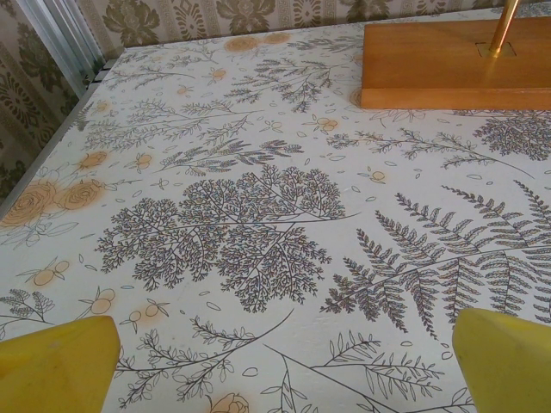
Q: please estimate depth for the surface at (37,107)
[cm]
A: 37.3 centimeters
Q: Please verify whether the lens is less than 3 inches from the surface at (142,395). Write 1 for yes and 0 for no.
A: 0
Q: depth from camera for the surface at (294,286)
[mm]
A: 177 millimeters
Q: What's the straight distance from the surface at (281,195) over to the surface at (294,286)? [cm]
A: 6.6 centimeters
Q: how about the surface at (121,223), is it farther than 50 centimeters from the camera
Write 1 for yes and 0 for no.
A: 0
